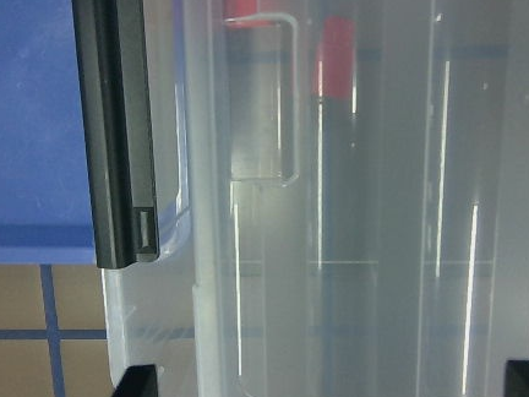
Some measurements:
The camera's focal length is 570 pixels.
Query: What's the forward offset of the latch bar from the fingertips along the tool axis? Use a full sentence.
Result: To be level with the latch bar, the gripper must still advance 13.4 centimeters.
Query: Up or down in my own frame, to aim at the latch bar? Use a full sentence.
Result: In the camera picture, the vertical way to aim at the latch bar is up.
Query: In this wrist-cam shot, is the latch bar on the left or the right side of the fingers? Use a full sentence.
Result: With the gripper as reference, the latch bar sits to the left.
